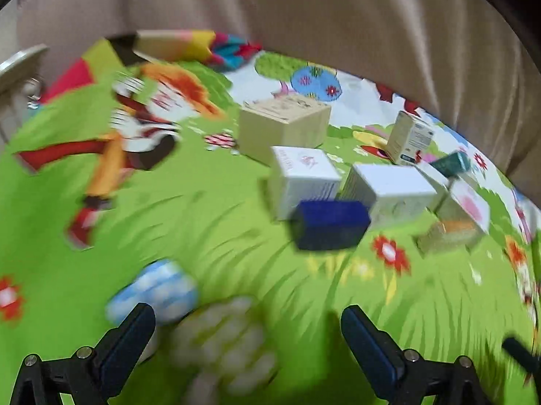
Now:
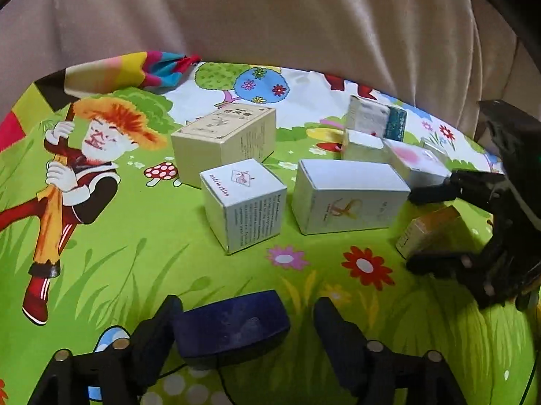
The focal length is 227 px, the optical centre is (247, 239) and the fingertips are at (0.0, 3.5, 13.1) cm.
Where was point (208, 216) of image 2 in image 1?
[264, 185]
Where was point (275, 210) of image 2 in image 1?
[328, 194]
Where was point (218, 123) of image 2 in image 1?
[281, 107]
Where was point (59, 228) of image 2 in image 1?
[116, 169]
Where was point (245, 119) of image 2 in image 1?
[305, 109]
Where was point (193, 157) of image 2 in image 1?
[258, 131]
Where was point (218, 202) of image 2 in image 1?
[282, 174]
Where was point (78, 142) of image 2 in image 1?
[144, 98]
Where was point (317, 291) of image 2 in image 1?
[347, 263]
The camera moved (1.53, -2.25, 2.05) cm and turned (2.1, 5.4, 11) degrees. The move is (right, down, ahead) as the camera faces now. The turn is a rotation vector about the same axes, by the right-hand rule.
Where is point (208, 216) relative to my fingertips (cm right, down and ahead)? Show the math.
Match in image 1: (264, 185)
Lens distortion: small
Without the rotation = (264, 185) rotated by (-2.1, -5.4, -11) degrees = (233, 194)
Disparity in x = 233 - 208 = 25 px
Pixels from centre = 233 - 247 = -14 px
Depth = (focal length * move right - pixels from centre * move ahead) / disparity = (227 * 1.53 - (-14) * 2.05) / 25 = (347.31 - (-28.7)) / 25 = 376.01 / 25 = 15.0 cm
Right of the camera = (x - centre x) * depth / focal length = (208 - 247) * 15.0 / 227 = -2.6 cm
Down from the camera = (y - centre y) * depth / focal length = (216 - 239) * 15.0 / 227 = -1.5 cm
From the fingertips = (right, down, depth) - fingertips = (-2.6, -1.5, 15.0) - (0.0, 3.5, 13.1) = (-2.6, -5.0, 1.9) cm
Between the fingers? no
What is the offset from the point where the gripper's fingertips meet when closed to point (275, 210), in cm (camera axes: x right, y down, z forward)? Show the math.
Match in image 1: (328, 194)
Lens distortion: too large to triangulate
Depth: about 13.6 cm
Right of the camera = (x - centre x) * depth / focal length = (275 - 247) * 13.6 / 227 = 1.7 cm
Down from the camera = (y - centre y) * depth / focal length = (210 - 239) * 13.6 / 227 = -1.7 cm
From the fingertips = (right, down, depth) - fingertips = (1.7, -1.7, 13.6) - (0.0, 3.5, 13.1) = (1.7, -5.2, 0.5) cm
Between the fingers? no
